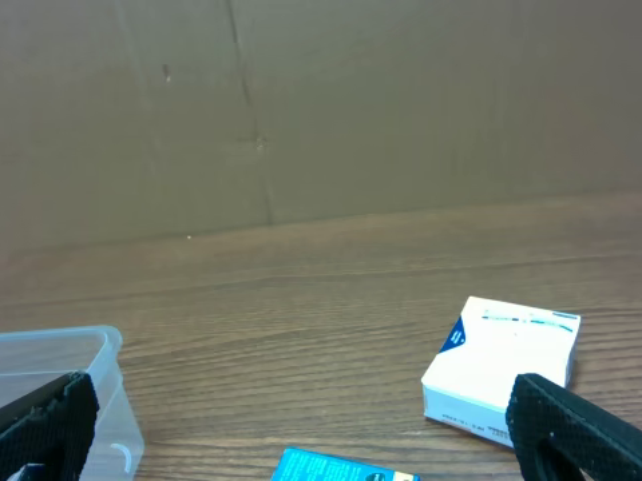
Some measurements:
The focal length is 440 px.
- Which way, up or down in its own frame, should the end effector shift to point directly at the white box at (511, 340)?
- down
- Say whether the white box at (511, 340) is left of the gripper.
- no
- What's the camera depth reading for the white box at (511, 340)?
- 12.0 inches
